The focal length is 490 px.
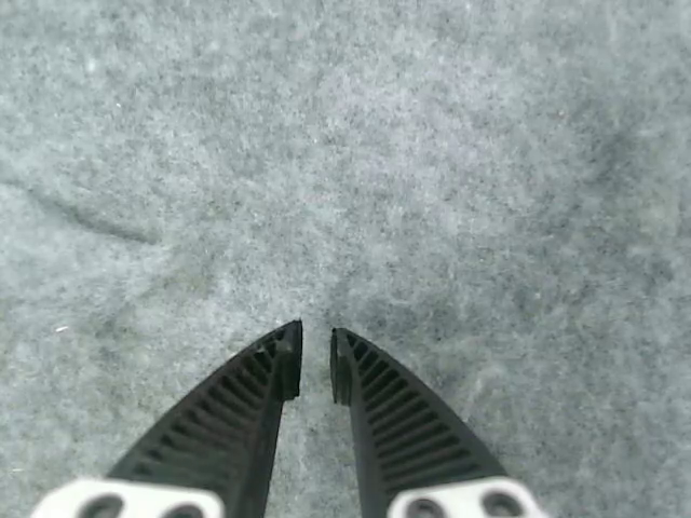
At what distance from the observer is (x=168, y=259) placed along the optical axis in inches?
5.76

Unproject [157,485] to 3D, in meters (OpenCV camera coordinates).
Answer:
(-0.030, 0.034, 0.075)

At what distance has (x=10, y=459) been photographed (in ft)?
0.459

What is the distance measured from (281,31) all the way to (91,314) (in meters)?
0.104

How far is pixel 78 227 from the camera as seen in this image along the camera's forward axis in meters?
0.148

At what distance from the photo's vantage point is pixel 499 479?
78 mm

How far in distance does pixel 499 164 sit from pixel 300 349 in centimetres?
8.0

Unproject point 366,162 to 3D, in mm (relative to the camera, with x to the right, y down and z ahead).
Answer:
(3, -30, 147)

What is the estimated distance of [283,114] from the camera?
5.96 inches

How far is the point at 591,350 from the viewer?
138mm

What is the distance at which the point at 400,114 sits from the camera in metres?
0.151

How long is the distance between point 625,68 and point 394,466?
0.459ft

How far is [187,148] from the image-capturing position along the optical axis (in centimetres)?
15.1

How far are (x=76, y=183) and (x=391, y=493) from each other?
0.130m

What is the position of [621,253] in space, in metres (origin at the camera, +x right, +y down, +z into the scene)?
(0.077, -0.002, 0.142)

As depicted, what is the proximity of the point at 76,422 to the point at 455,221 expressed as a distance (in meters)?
0.124

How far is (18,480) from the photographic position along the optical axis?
5.49 inches

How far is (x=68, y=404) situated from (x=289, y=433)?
67mm
